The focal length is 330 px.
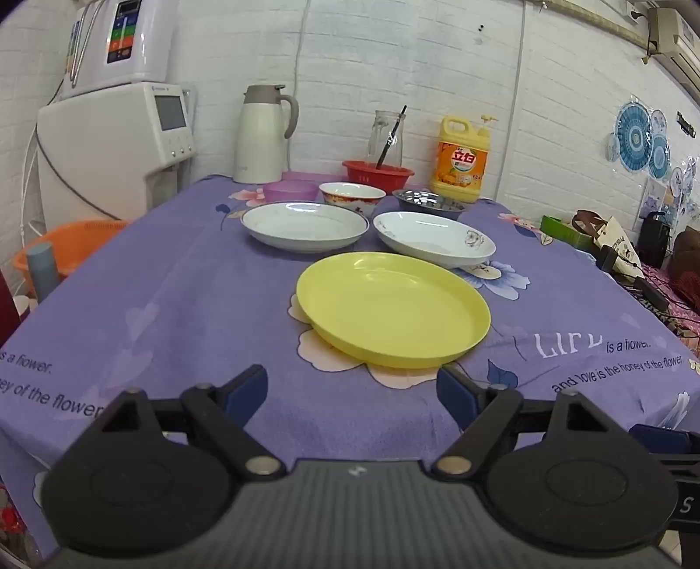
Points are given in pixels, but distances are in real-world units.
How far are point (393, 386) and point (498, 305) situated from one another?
19.4cm

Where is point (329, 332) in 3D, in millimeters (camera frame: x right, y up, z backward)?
(-23, -31, -241)

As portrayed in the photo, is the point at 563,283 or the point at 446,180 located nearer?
the point at 563,283

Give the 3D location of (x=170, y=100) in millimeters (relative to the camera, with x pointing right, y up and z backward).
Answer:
(-487, 487, -625)

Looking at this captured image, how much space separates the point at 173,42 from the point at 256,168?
52.6 centimetres

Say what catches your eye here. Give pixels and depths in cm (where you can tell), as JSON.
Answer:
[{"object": "yellow plate", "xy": [393, 306], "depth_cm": 31.7}, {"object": "bowls", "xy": [352, 194]}, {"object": "tabletop", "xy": [183, 315], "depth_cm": 26.0}]

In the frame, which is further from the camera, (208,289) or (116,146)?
(116,146)

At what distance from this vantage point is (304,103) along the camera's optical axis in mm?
795

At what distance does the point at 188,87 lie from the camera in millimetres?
703

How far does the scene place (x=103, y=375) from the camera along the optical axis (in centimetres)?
17.8

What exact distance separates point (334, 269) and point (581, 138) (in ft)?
3.773

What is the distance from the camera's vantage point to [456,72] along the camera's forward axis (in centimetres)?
78.7

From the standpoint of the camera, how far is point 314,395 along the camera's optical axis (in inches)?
8.17

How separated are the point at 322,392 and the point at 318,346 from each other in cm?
4.9

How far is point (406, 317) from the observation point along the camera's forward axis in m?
0.303

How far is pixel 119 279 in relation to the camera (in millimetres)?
291

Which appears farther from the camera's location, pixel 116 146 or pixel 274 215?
pixel 116 146

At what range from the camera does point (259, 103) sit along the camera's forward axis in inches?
26.60
